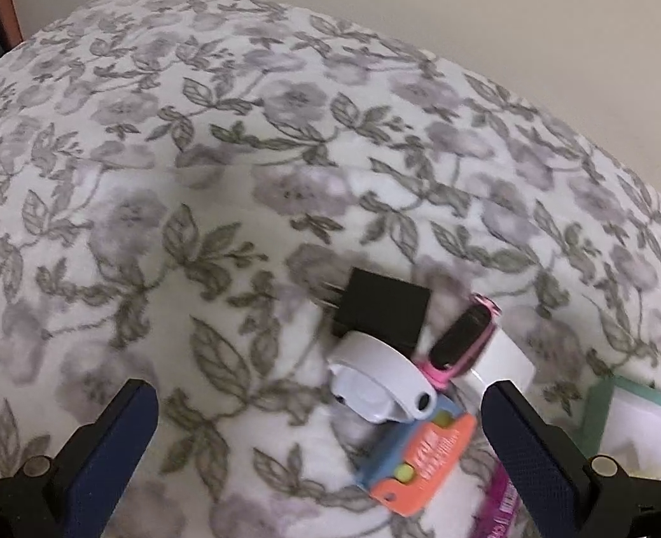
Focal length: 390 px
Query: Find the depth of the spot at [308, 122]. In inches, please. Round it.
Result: 13 inches
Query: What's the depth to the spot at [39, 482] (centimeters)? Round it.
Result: 5 centimeters
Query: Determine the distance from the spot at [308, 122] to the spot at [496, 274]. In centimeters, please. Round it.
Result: 20 centimeters
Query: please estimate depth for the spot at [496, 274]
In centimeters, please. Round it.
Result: 27 centimeters
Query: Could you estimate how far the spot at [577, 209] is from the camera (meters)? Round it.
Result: 0.31 meters
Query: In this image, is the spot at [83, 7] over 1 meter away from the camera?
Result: No
